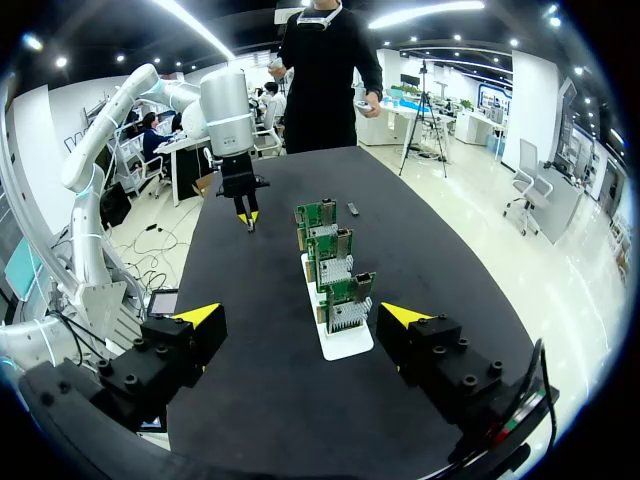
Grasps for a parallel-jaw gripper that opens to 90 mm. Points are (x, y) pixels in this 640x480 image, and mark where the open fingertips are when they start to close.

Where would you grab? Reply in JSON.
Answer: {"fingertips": [[316, 290], [376, 296]]}

